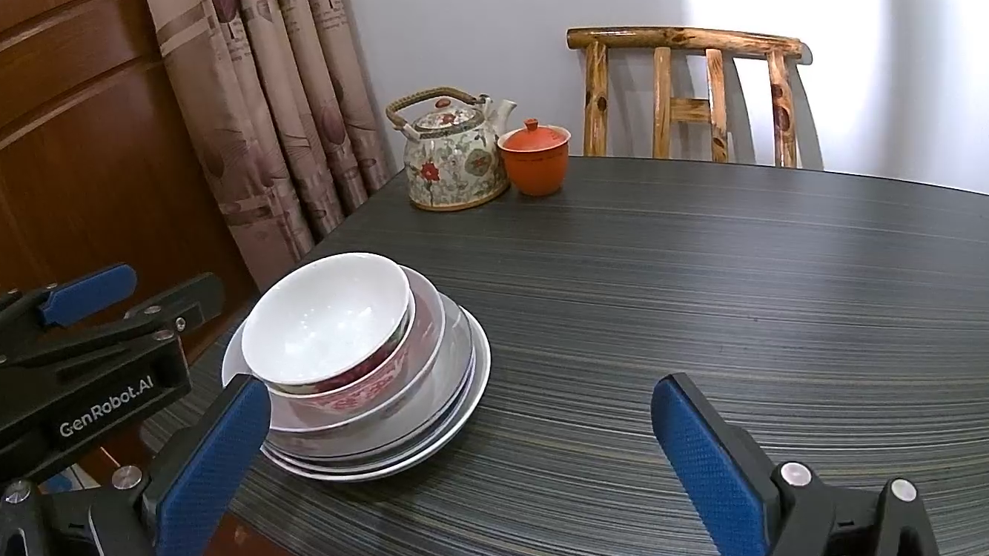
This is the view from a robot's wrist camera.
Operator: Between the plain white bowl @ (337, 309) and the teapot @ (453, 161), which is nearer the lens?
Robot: the plain white bowl
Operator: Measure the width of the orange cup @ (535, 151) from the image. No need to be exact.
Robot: 78 millimetres
